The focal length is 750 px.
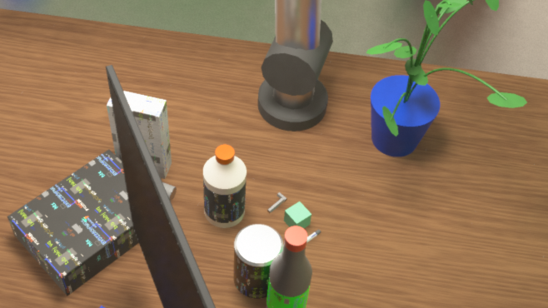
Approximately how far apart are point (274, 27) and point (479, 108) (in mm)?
1323

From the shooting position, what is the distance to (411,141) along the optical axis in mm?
1336

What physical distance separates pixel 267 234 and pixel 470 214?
392 mm

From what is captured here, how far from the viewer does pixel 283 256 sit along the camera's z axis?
102.9 cm

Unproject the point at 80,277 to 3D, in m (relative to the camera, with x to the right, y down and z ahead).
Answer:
(-0.304, 0.194, 1.170)

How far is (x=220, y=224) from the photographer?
1.262 m

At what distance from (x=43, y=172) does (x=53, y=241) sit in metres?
0.196

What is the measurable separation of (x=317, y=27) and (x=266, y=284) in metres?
0.434

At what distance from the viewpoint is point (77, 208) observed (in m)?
1.206

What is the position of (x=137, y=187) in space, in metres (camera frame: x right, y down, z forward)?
(-0.167, 0.041, 0.907)

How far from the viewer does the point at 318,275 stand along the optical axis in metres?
1.226

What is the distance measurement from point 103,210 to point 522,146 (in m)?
0.772

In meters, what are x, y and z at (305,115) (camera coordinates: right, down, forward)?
(0.058, -0.072, 1.389)

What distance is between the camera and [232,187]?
118.3 cm

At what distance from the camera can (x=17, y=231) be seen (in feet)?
3.930

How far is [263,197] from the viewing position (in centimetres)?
131.3

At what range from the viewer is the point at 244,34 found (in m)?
2.649
